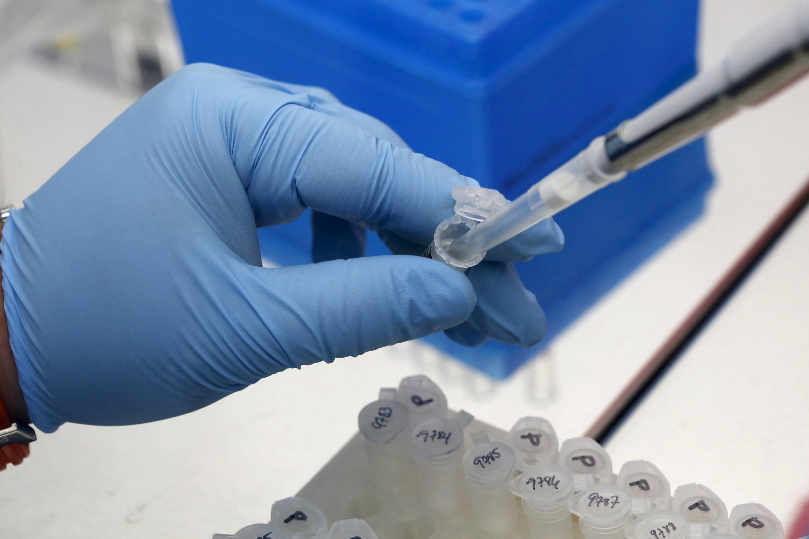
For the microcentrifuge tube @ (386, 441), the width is 11 mm.
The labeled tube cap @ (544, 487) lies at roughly 267 mm from the camera.
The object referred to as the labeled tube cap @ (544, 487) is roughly 13 mm long.
